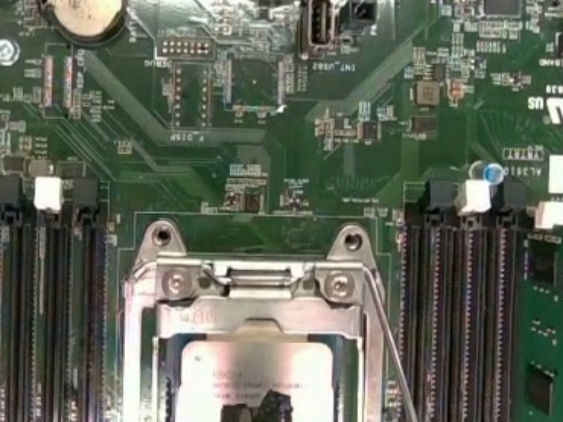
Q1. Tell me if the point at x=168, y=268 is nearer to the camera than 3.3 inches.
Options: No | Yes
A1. No

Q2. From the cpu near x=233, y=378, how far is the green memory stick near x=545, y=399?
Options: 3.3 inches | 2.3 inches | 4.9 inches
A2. 3.3 inches

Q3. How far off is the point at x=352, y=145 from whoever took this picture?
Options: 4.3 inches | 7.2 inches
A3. 7.2 inches

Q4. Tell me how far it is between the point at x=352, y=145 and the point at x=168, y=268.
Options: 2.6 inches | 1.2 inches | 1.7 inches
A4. 2.6 inches

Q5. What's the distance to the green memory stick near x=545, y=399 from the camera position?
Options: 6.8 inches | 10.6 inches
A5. 6.8 inches

